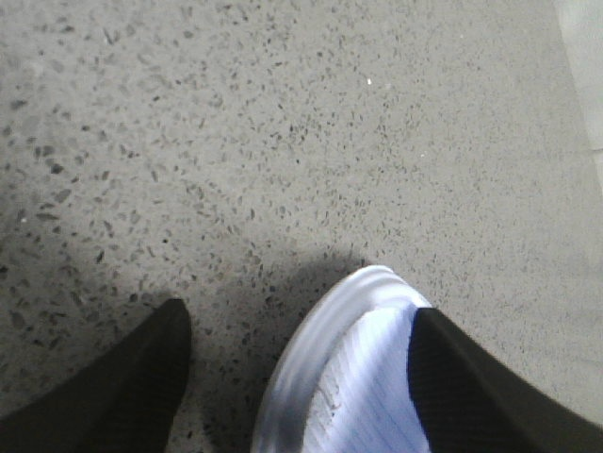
**Depth to the spot at x=563, y=156, please. [cm] No need to be exact. Format: JSON**
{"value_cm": 39}

**How far off is the spot at x=562, y=167 from whoever took this picture, in cm? No need to be exact. Format: JSON**
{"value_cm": 38}

**If I'm looking through this camera, how far away is the spot at x=481, y=204, in cm? No need to be exact. Format: JSON**
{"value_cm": 27}

**For this image, determine the depth of the spot at x=22, y=184. [cm] No need to be exact. Format: JSON**
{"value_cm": 10}

**Work out which of the spot at x=323, y=136 and the spot at x=23, y=282 is closer to the camera. Format: JSON**
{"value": "spot at x=23, y=282"}

**If I drew a straight line from the spot at x=562, y=167 to the spot at x=23, y=282, how long would it be, in cm? No need to be exact. Format: JSON**
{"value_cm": 40}

**Depth estimate for the spot at x=269, y=127, please. [cm] No need to be exact. Format: JSON**
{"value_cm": 15}

